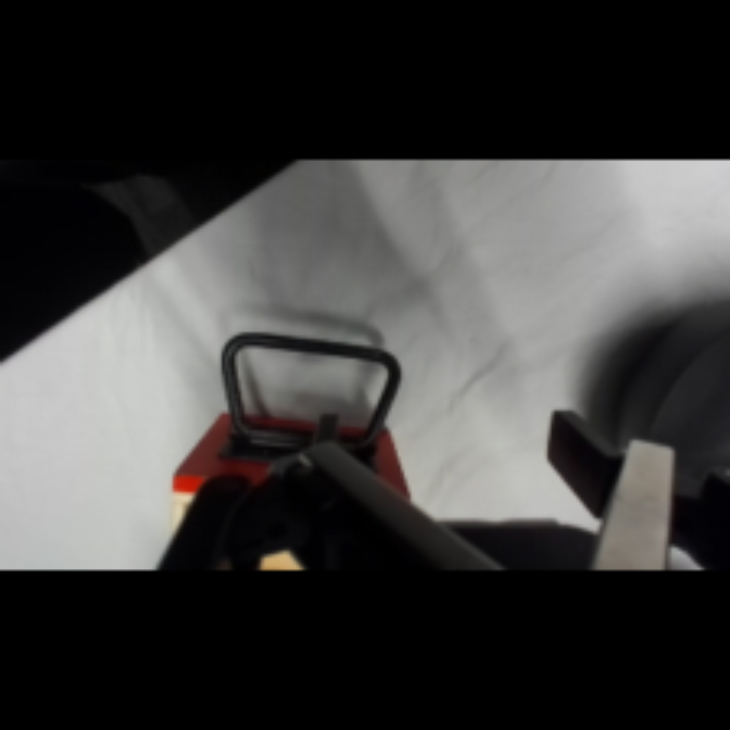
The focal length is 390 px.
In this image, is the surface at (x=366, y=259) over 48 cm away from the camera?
Nope

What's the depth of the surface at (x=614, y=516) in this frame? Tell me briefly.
About 8.1 cm from the camera.

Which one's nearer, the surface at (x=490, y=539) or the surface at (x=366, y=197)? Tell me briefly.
The surface at (x=490, y=539) is nearer the lens.

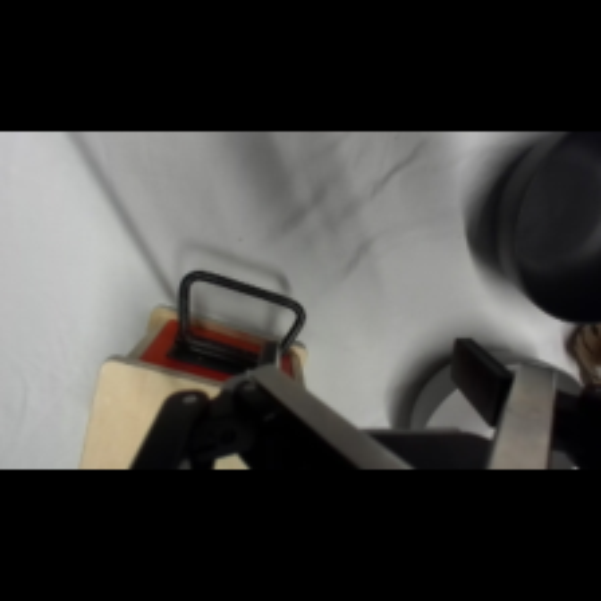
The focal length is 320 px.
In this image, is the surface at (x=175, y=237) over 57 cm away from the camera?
Nope

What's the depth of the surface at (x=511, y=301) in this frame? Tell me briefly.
About 33.7 cm from the camera.

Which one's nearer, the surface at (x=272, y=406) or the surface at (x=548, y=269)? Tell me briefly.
The surface at (x=272, y=406) is nearer the lens.

